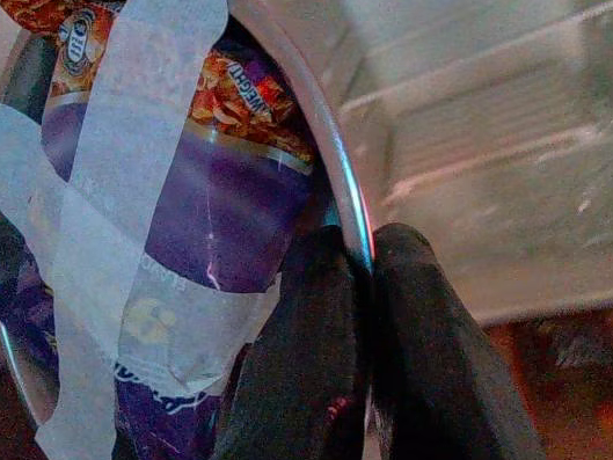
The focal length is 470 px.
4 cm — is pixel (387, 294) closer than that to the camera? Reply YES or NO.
NO
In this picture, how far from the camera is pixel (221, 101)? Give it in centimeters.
10.5 cm
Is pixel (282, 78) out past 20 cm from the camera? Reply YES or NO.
NO
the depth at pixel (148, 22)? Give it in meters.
0.108 m
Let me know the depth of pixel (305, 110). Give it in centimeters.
9.6 cm
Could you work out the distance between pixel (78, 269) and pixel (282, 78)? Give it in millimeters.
74 mm
